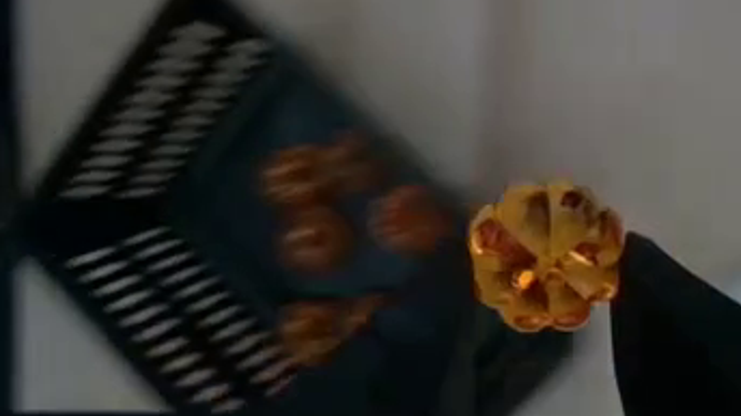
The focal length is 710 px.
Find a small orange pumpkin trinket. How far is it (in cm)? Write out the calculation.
Pixel: (543, 257)
Edges: (472, 257), (619, 257)
Size in pixels = 619 - 472 = 147 px
True size ≈ 2.1 cm
Depth = focal length · true size / size in pixels = 710 · 2.1 / 147 = 10.1 cm
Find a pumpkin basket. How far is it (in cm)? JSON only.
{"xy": [246, 261], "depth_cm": 25.5}
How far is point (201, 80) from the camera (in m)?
0.23
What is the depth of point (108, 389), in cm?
27.6
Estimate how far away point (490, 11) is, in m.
0.23
